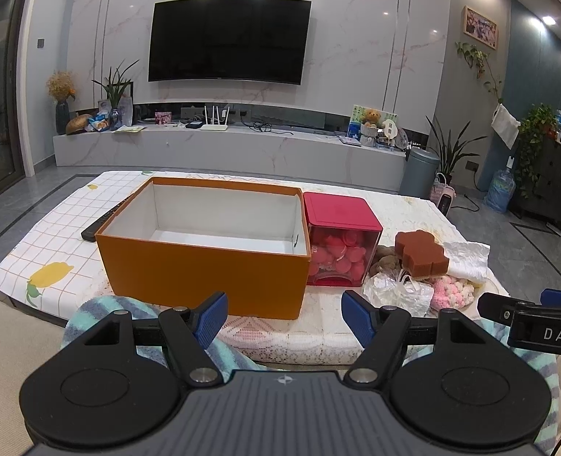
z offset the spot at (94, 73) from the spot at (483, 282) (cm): 130
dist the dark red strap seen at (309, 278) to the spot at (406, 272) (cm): can't see any dark red strap
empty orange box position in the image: (207, 265)
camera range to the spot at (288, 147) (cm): 184
